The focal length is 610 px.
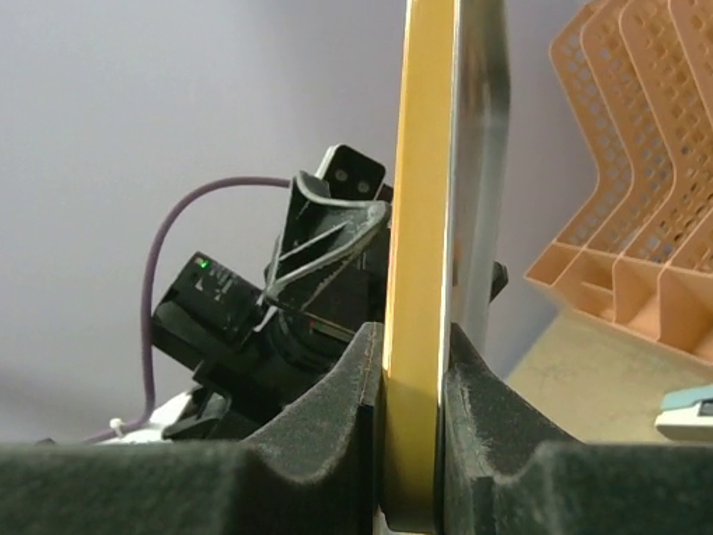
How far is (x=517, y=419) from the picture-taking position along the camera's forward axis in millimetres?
83

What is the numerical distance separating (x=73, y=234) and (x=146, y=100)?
0.19 meters

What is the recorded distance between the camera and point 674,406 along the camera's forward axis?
1.722ft

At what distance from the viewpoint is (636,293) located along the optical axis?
0.65 meters

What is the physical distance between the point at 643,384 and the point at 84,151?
2.288 ft

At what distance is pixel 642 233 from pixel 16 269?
2.407 feet

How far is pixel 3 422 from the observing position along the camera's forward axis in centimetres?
78.4

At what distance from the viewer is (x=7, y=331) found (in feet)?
2.54

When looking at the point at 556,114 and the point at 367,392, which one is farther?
the point at 556,114

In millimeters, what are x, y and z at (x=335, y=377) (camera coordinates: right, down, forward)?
(-3, 19, 105)

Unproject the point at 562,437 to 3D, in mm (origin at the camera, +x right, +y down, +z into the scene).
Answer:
(27, 22, 77)

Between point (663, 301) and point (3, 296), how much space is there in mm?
749

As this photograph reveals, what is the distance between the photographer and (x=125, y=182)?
0.78 meters

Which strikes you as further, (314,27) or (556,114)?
(556,114)

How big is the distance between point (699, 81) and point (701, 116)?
0.11m

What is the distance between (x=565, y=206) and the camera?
0.89 meters

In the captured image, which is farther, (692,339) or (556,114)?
(556,114)

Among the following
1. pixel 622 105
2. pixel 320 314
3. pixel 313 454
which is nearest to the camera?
pixel 313 454

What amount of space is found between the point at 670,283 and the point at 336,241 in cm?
40.5

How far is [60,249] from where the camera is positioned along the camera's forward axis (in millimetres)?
774

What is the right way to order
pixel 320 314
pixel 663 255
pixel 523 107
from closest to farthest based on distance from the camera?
pixel 320 314
pixel 663 255
pixel 523 107

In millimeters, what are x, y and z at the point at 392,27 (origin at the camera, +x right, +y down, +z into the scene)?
(50, -319, 809)

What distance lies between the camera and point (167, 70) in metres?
0.77
